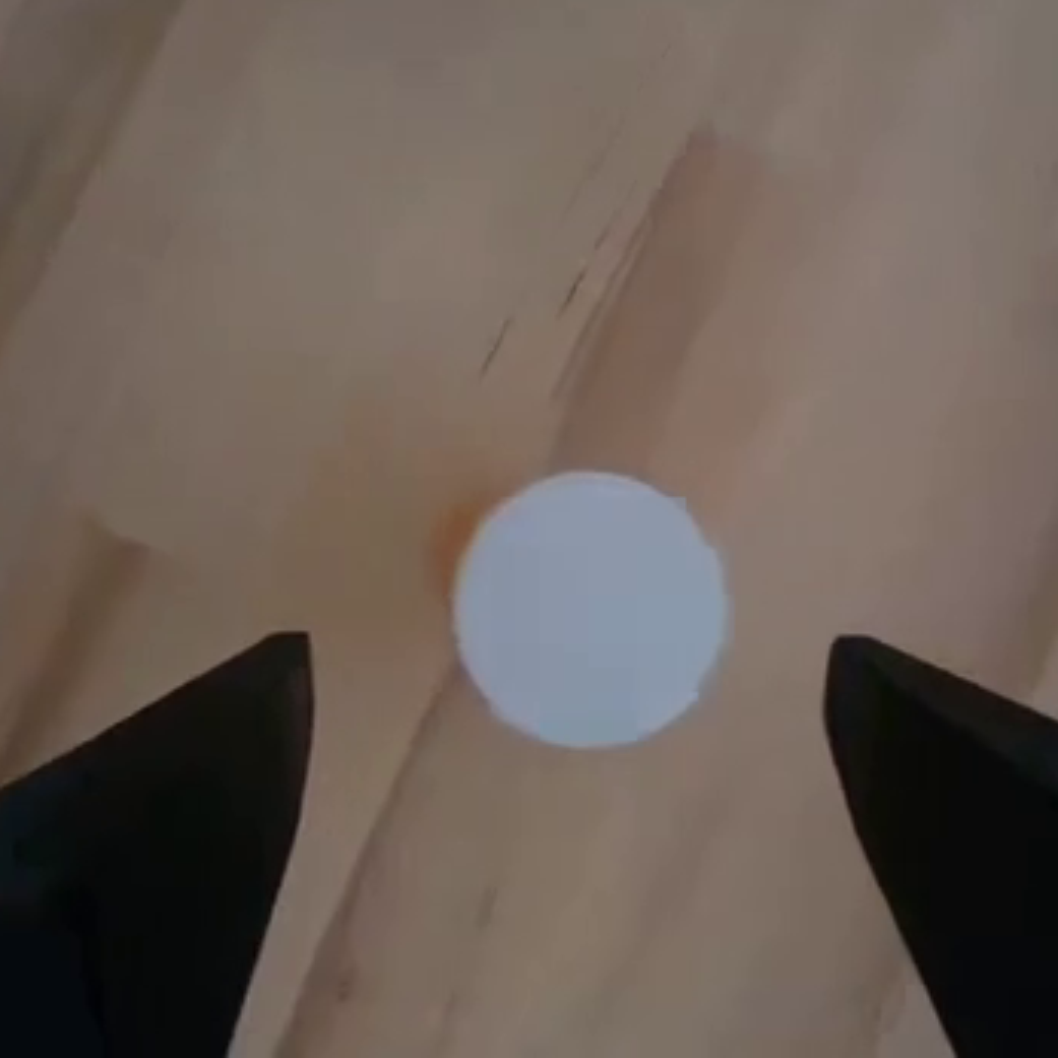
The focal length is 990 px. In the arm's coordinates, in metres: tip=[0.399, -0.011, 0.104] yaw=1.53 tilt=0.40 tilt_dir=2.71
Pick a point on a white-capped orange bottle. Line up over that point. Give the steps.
White-capped orange bottle: at (583, 608)
Spot straight below the gripper: (513, 645)
Gap right in the image ≈ 0.011 m
Gap up in the image ≈ 0.006 m
Image right, in the arm's axes = (cos(yaw), sin(yaw)) = (cos(1.53), sin(1.53)) = (0.041, 0.999)
Image up, in the arm's axes = (-sin(yaw), cos(yaw)) = (-0.999, 0.041)
Move = gap right * image right + gap up * image up = 0.011 * (0.041, 0.999) + 0.006 * (-0.999, 0.041) = (-0.006, 0.011) m
Goal = tip + move = (0.399, -0.011) + (-0.006, 0.011) = (0.393, 0.000) m
Length of the move = sqrt((-0.006)^2 + 0.011^2) = 0.013 m
Already lined up (within 0.02 m)? 0.013 < 0.02, so yes
